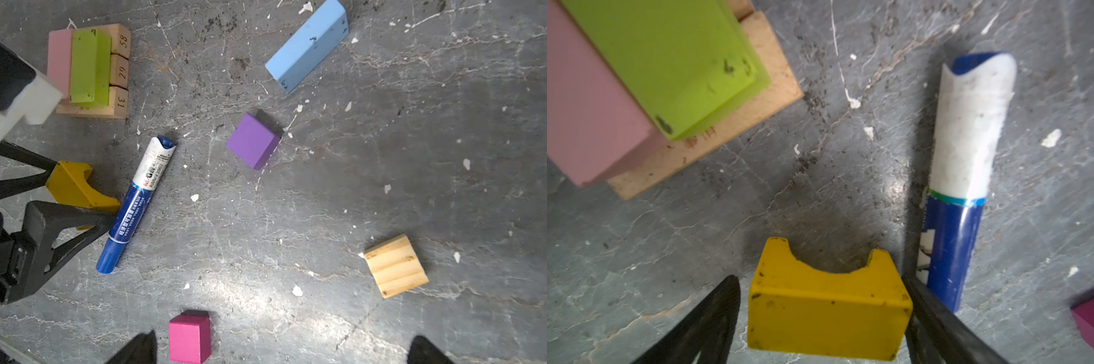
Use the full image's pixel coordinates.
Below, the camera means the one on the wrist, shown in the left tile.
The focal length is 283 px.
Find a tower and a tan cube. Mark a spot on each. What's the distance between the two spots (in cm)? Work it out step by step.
Tower: at (88, 65), depth ≈ 24.6 cm
Tan cube: at (397, 266), depth ≈ 18.1 cm
Difference across the image ≈ 28.2 cm
Depth difference = 24.6 − 18.1 = 6.5 cm
Distance = √(difference across the image² + depth difference²) = √(28.2² + 6.5²) = 28.9 cm
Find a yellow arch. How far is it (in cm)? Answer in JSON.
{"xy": [77, 190], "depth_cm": 25.3}
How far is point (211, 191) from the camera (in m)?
0.240
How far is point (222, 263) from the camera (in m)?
0.235
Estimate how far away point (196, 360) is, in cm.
22.3
